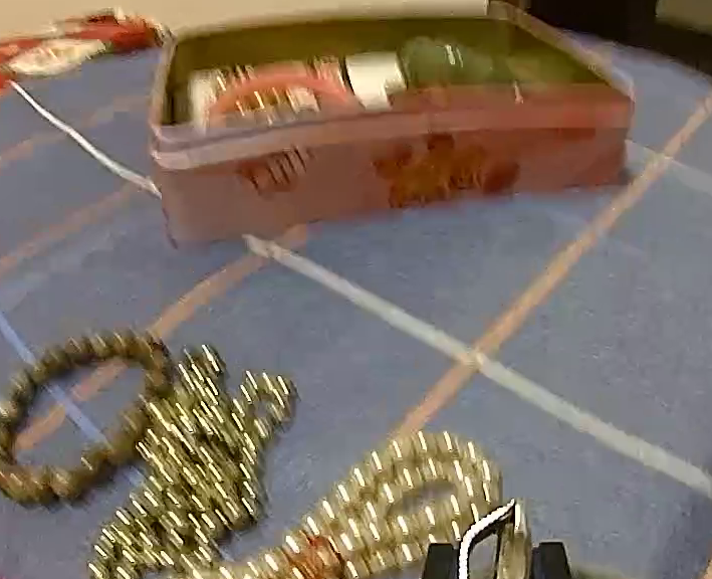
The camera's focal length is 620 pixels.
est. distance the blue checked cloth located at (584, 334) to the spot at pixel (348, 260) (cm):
8.5
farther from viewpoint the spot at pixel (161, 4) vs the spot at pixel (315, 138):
spot at pixel (161, 4)
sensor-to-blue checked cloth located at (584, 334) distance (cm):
18.8
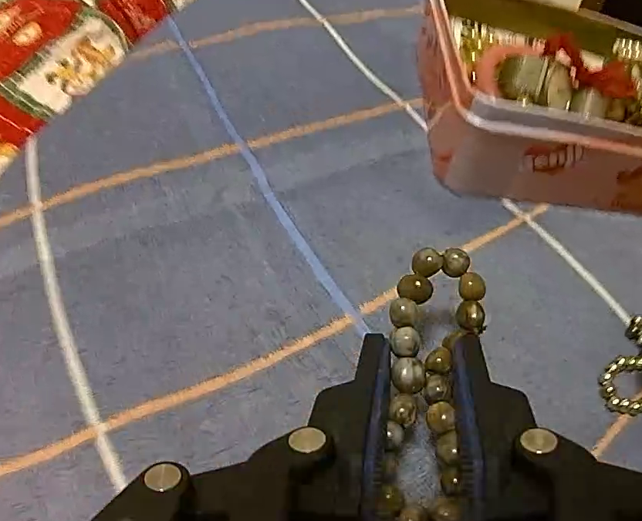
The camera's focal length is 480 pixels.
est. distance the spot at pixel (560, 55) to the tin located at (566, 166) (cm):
7.1
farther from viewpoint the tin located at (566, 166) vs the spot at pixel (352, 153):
spot at pixel (352, 153)
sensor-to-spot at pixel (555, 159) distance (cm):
17.6
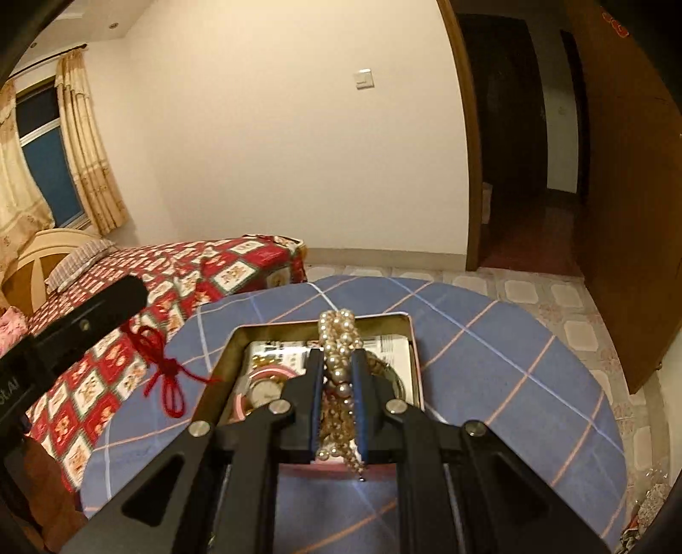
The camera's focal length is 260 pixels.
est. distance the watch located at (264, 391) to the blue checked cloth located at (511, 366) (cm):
23.5
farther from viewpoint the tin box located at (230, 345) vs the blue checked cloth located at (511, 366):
tin box
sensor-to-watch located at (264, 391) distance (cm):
21.4
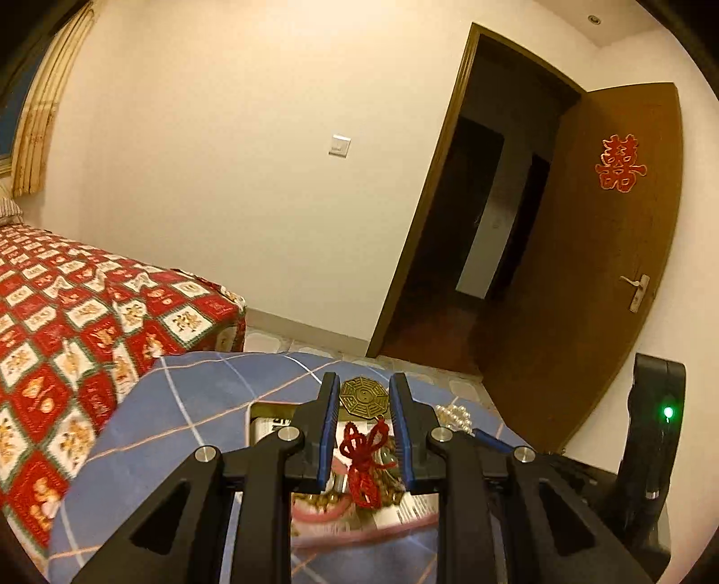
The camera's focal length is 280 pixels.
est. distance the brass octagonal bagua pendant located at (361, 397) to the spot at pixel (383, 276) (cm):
128.6
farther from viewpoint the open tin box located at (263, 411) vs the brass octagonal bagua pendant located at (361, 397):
open tin box
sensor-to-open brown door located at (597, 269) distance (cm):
89.8
